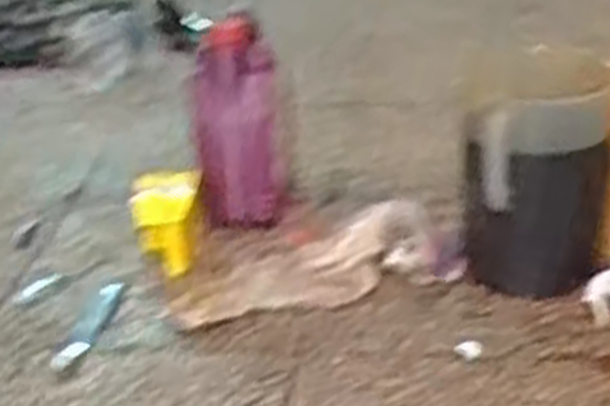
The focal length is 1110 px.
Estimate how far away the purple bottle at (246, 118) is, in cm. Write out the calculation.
Opposite edges: (229, 14), (253, 226)
Real size ≈ 28.6 cm
Apparent size = √((253 − 229)² + (226 − 14)²) = 213 px
Distance = focal length × real size / apparent size = 1110 × 28.6 / 213 = 149.0 cm
